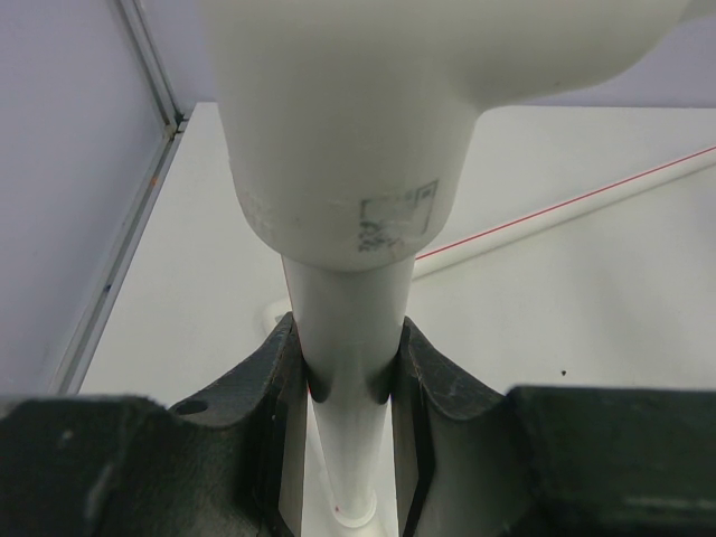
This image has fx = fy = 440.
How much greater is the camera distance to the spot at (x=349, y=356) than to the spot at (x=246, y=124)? 4.6 cm
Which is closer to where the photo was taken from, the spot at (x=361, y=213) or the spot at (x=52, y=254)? The spot at (x=361, y=213)
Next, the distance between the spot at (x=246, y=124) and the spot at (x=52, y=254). 50.5 cm
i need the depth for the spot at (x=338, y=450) 16.1 cm
